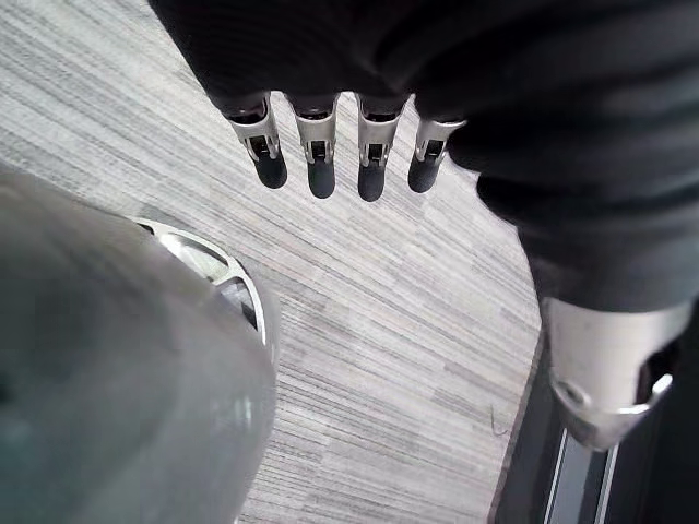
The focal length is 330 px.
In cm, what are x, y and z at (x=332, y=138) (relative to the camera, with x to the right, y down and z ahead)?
(-1.2, -5.9, 14.7)

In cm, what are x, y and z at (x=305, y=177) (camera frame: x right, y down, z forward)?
(-10.5, -18.1, 63.8)

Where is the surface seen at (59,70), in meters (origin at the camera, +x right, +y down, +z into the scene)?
(-0.436, -0.292, 0.475)

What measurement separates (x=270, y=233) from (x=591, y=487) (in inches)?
34.63

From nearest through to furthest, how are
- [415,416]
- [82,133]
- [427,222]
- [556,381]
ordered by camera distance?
[556,381]
[82,133]
[415,416]
[427,222]

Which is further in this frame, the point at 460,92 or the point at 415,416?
the point at 415,416

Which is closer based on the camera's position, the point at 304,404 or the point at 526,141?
the point at 526,141

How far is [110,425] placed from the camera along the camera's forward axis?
0.14 m

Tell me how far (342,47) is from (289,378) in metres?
0.59

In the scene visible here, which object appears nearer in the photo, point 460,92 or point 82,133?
point 460,92

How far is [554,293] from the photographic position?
0.08m

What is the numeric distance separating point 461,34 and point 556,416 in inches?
35.33

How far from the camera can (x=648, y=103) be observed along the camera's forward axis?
0.162ft

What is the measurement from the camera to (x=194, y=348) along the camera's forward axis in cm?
19.0

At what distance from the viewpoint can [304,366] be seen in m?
0.61

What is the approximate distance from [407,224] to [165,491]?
652 millimetres

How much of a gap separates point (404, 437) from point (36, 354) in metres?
0.68

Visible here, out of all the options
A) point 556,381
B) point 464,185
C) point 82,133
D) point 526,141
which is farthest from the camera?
point 464,185

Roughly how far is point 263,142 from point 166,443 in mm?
145

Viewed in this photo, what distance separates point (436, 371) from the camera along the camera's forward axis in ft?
2.42

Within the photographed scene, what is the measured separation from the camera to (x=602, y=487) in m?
0.75

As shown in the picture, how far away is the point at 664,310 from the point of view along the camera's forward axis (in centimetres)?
7.2

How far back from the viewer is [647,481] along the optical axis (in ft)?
2.57
